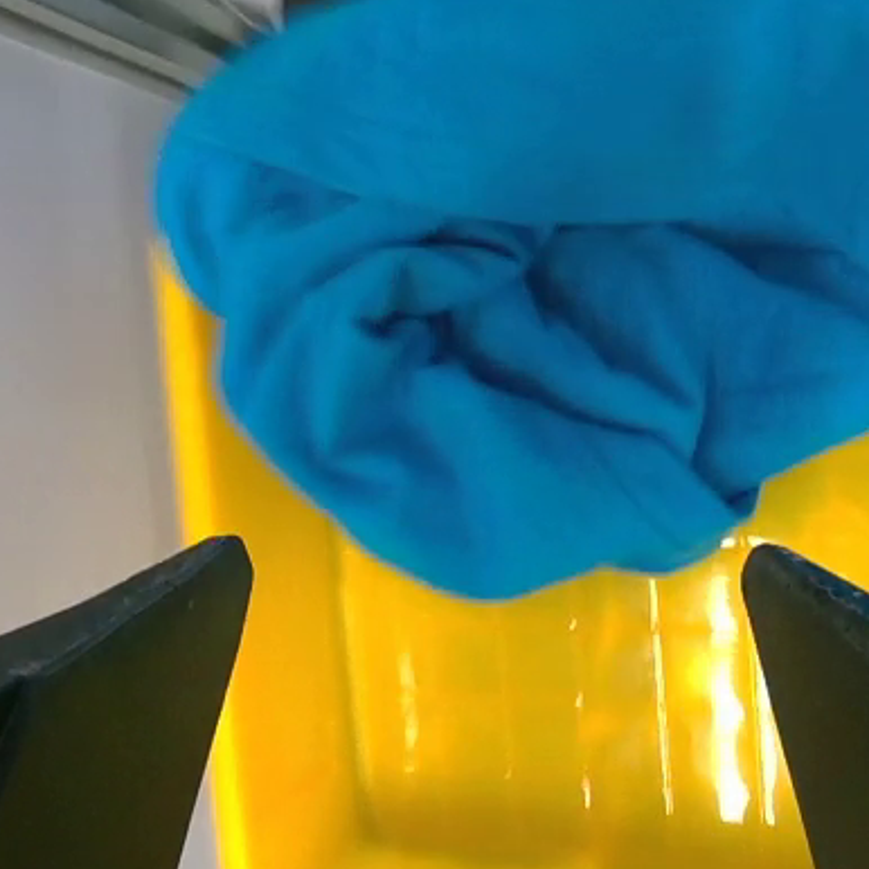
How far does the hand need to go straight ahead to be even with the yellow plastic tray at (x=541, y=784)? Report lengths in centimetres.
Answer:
2.2 centimetres
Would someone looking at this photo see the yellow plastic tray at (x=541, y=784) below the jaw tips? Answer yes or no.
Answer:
Yes
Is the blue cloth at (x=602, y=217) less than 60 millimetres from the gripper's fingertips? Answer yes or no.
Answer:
No
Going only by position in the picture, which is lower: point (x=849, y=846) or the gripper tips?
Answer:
Point (x=849, y=846)
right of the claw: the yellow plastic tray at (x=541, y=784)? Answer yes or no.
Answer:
Yes
